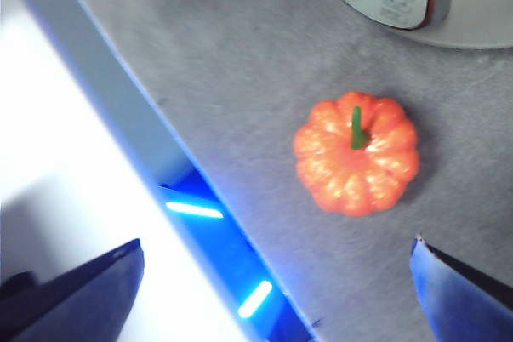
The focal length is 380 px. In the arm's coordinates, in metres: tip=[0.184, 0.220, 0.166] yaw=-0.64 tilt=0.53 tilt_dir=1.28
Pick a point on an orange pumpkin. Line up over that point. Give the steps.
Orange pumpkin: pixel (356, 152)
Where the gripper would land: (318, 234)
Error right in the picture ≈ 0.029 m
Error up in the picture ≈ 0.054 m
Picture right, in the arm's axes = (cos(yaw), sin(yaw)) = (cos(-0.64), sin(-0.64)) = (0.802, -0.597)
Picture up, in the arm's axes = (-sin(yaw), cos(yaw)) = (0.597, 0.802)
Move = error right · picture right + error up · picture up = 0.029 · (0.802, -0.597) + 0.054 · (0.597, 0.802) = (0.055, 0.026) m
Goal = tip + move = (0.184, 0.220) + (0.055, 0.026) = (0.239, 0.246) m
Distance to move = √(0.055² + 0.026²) = 0.061 m
Lined up to begin with (within 0.02 m)? 0.061 ≥ 0.02, so no
